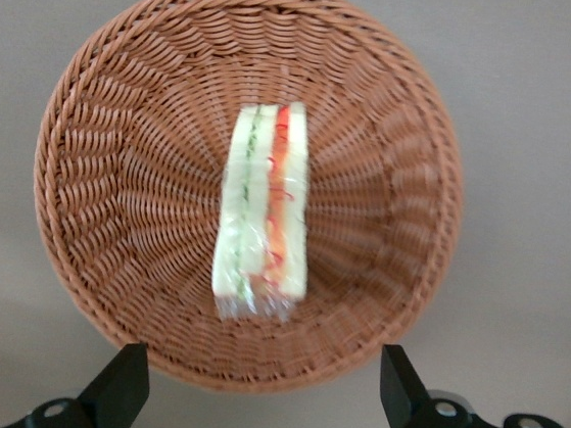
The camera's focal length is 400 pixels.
Verify: the spot at (138, 332) has smaller depth from the camera than the spot at (189, 388). Yes or no?
Yes.
which is nearer, the spot at (350, 81) or the spot at (2, 191)
The spot at (350, 81).
Report the depth value at the spot at (434, 129). Measure in cm.
Roughly 25.3 cm.
What distance is the spot at (280, 56) from the camera at? Measure in cm.
Roughly 28.7 cm.
what's the real distance the spot at (280, 56) to the spot at (2, 191)
Measure in cm.
Roughly 25.3 cm.
Please report the distance between the lens and the spot at (207, 341). Measure in cm.
Roughly 32.6 cm.
